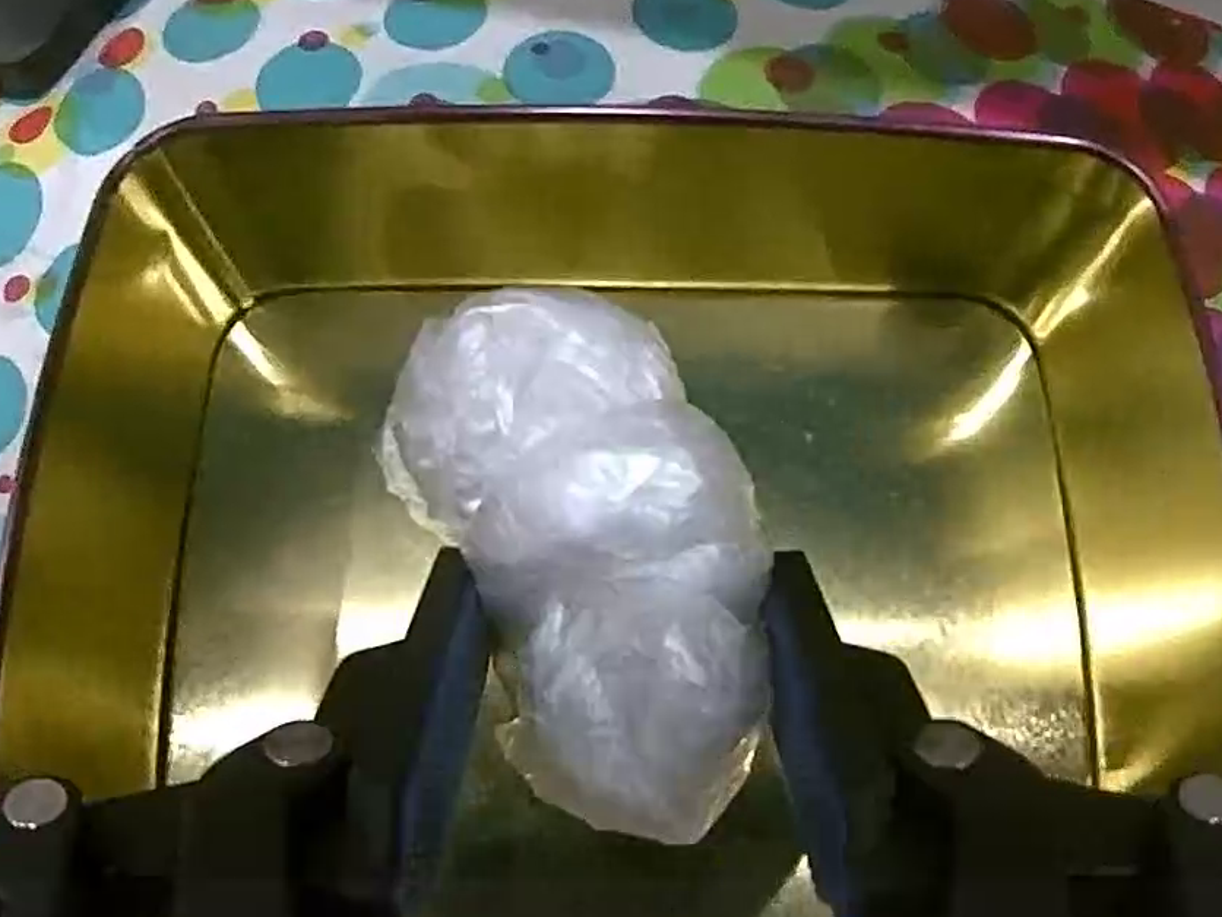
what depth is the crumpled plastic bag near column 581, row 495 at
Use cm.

10.8 cm

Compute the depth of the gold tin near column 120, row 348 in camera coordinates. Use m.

0.114 m

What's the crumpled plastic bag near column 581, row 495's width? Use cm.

3.8 cm

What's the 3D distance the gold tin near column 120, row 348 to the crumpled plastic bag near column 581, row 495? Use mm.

69 mm

